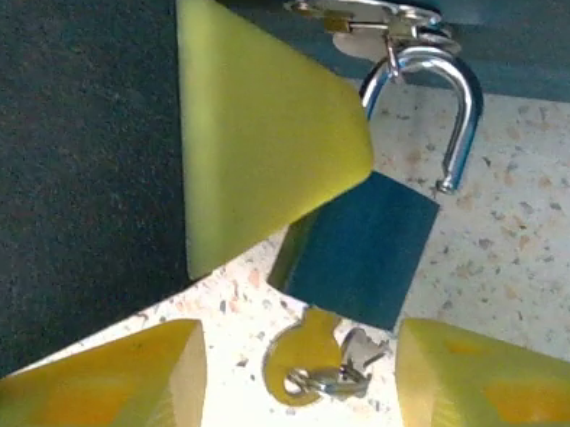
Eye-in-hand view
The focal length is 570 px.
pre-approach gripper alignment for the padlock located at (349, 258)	9 millimeters to the right / 5 millimeters up
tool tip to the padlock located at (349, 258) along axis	17 millimeters
